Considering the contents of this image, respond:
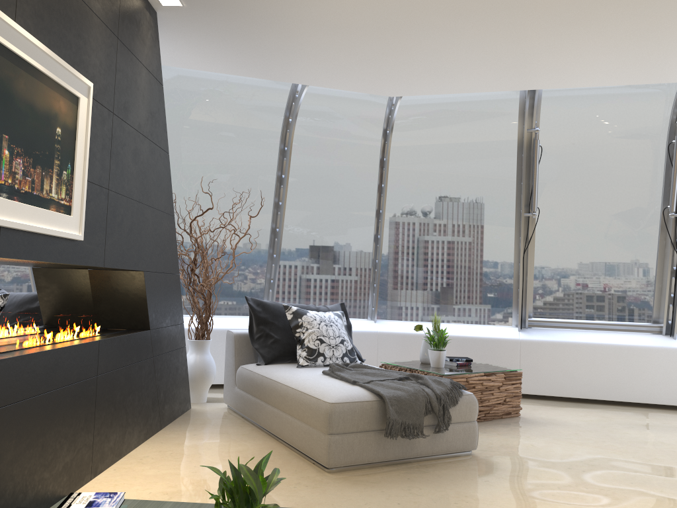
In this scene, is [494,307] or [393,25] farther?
[494,307]

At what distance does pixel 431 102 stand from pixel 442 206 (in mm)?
1181

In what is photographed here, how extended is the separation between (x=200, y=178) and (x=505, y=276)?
140 inches

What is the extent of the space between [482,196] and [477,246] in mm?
569

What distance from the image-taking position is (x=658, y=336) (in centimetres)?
616

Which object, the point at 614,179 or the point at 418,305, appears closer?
the point at 614,179

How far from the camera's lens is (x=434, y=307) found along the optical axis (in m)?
6.98

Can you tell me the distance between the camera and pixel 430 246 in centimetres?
683

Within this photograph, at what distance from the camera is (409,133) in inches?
259

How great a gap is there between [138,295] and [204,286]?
4.78 feet

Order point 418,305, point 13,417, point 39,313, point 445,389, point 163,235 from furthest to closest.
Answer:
point 418,305
point 163,235
point 445,389
point 39,313
point 13,417

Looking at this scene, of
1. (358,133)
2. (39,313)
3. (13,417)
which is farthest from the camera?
(358,133)

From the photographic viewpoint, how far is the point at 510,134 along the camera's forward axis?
632cm

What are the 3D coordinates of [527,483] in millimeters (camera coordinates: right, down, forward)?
(1100, 1334, 3404)

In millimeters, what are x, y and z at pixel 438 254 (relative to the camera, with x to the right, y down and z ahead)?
(1159, 4, 6828)

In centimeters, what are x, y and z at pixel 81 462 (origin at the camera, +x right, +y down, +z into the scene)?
(-134, 109, 307)

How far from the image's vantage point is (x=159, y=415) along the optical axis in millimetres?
4292

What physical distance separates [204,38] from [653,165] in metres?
4.63

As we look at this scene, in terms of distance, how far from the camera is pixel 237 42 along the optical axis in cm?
438

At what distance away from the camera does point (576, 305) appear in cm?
656

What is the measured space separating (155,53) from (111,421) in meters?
2.38

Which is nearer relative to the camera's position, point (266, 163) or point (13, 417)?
point (13, 417)

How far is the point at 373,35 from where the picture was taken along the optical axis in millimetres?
4181
